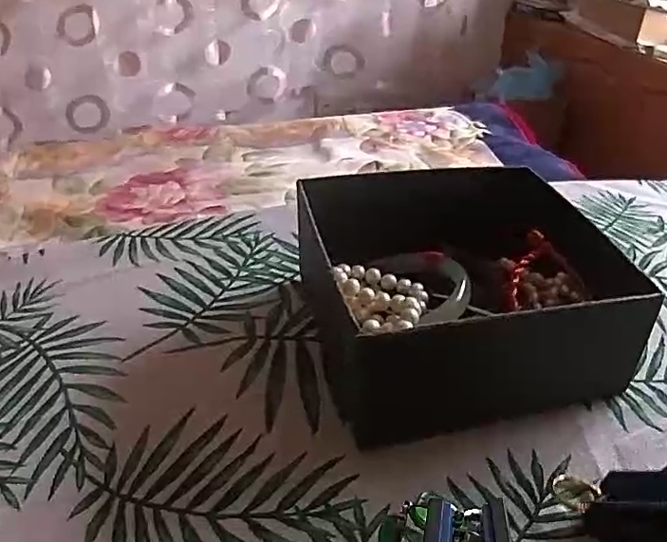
**Question:** Can you see whether the spot at pixel (657, 518) or the spot at pixel (161, 120) is farther from the camera? Return JSON.
**Answer:** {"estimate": "spot at pixel (161, 120)"}

**Question:** Does the spot at pixel (316, 46) or the spot at pixel (393, 438) sit farther from the camera? Return JSON.
**Answer:** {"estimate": "spot at pixel (316, 46)"}

**Question:** Tell me which of the spot at pixel (637, 201) and the spot at pixel (214, 173) sits nearer to the lens. Return JSON.
**Answer:** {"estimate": "spot at pixel (637, 201)"}

**Question:** How far into the scene is the spot at pixel (270, 141), counting from the camera, in metres? Return JSON.
**Answer:** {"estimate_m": 1.338}

